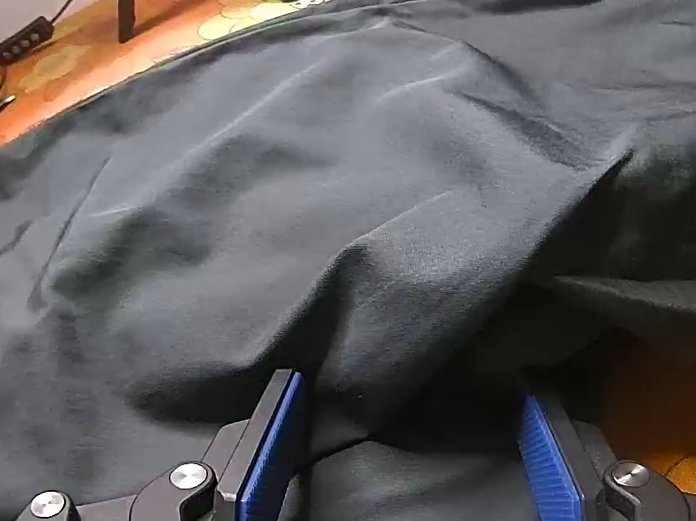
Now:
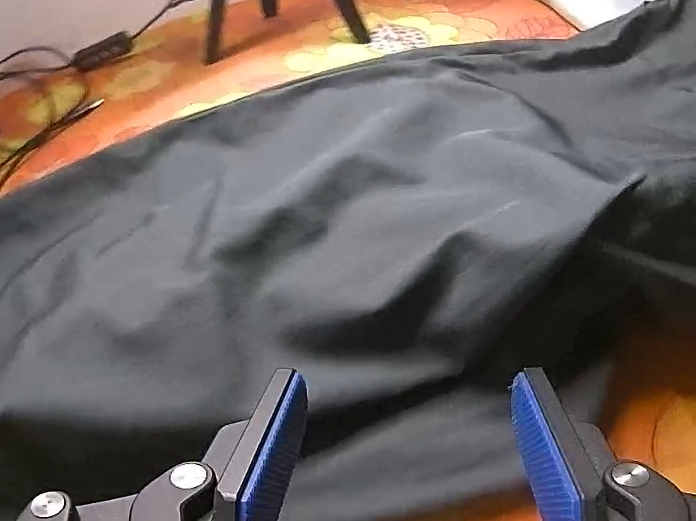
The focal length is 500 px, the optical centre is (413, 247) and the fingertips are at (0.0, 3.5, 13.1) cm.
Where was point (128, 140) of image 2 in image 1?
[19, 138]
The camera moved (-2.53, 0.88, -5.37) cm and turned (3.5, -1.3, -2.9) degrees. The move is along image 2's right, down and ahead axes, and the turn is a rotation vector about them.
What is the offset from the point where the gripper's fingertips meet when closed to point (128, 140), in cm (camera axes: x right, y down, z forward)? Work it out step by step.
Match in image 1: (19, 138)
Lens distortion: too large to triangulate
Estimated depth ≈ 25.1 cm
Right of the camera ≈ -16.5 cm
Down from the camera ≈ -6.2 cm
Offset = (right, down, depth) − fingertips = (-16.5, -6.2, 25.1) − (0.0, 3.5, 13.1) = (-16.5, -9.7, 12.0) cm
Between the fingers? no
